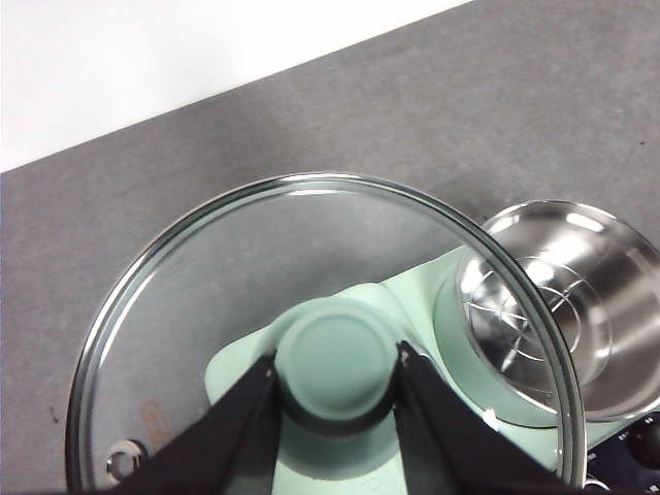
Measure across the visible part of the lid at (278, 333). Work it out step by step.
True span: about 15.0 cm
Edges: (89, 333), (559, 333)
Span in pixels = 559 - 89 = 470 px
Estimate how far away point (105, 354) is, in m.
0.147
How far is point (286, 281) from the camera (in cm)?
46.3
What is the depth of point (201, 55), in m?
0.508
